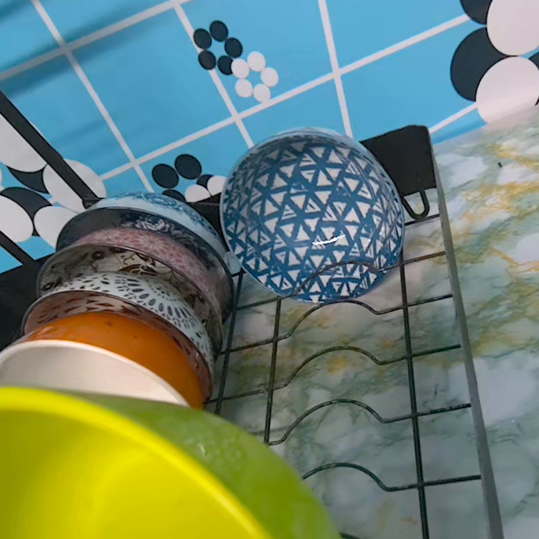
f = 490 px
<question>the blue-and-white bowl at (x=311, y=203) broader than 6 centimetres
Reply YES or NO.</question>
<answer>YES.</answer>
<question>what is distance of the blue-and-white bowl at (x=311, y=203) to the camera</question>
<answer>Roughly 30.8 centimetres.</answer>
